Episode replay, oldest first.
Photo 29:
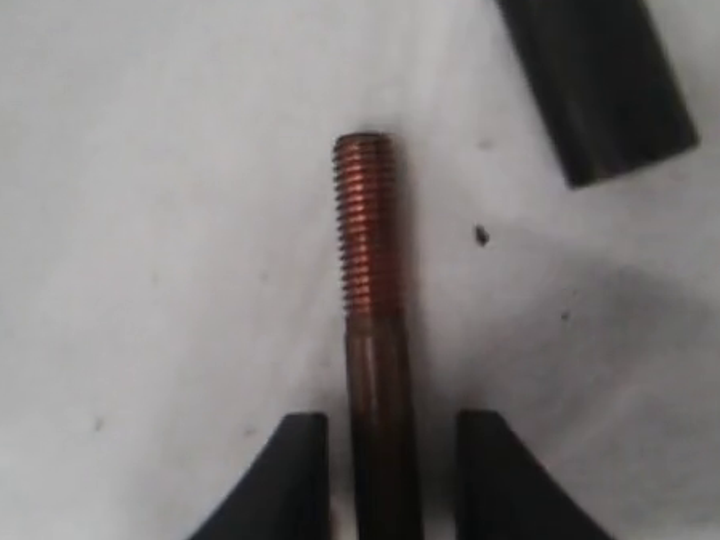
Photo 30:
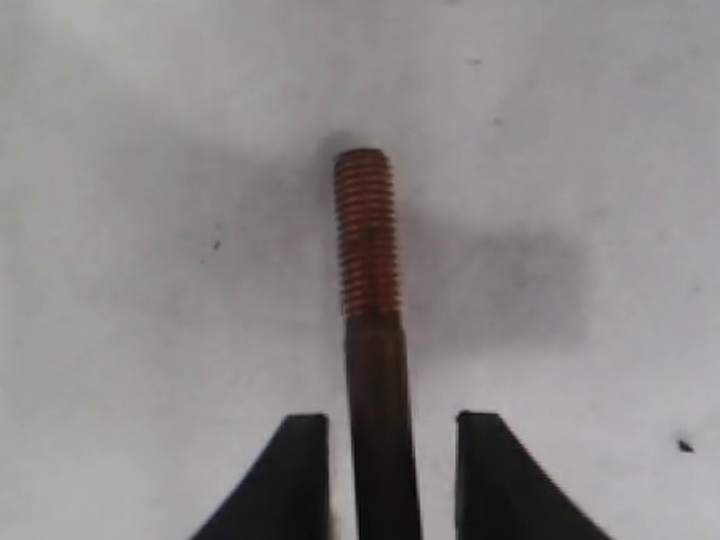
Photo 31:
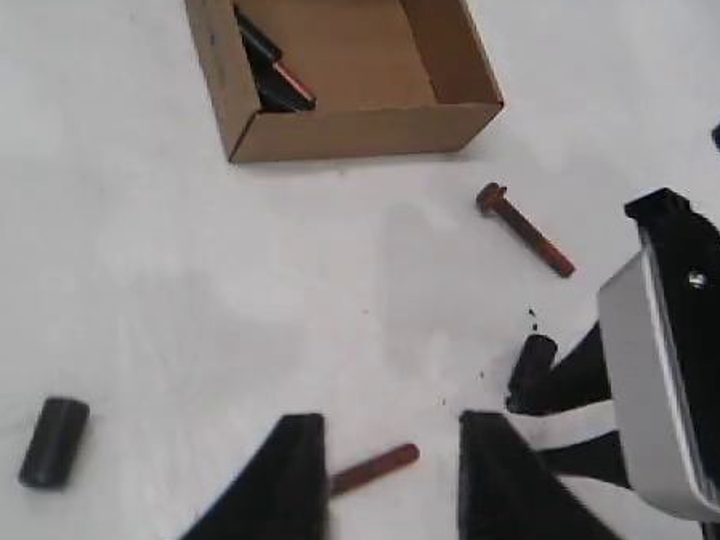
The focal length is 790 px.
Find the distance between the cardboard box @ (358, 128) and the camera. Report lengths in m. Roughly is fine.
Approx. 0.41 metres.
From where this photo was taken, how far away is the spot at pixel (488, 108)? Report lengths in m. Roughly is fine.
Approx. 0.43 metres.
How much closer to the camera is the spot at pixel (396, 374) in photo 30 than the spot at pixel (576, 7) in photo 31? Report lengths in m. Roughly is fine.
0.47 metres.
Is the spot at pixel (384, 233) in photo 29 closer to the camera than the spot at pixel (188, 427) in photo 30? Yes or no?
Yes.
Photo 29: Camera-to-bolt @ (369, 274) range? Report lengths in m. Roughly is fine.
Approx. 0.12 metres.
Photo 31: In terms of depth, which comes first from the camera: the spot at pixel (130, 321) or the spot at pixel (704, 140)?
The spot at pixel (130, 321).
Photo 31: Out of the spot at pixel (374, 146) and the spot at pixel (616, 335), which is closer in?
The spot at pixel (616, 335).
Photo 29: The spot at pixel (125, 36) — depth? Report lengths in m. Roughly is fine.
Approx. 0.13 metres.
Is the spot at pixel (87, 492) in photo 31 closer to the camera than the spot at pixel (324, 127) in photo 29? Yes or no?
No.
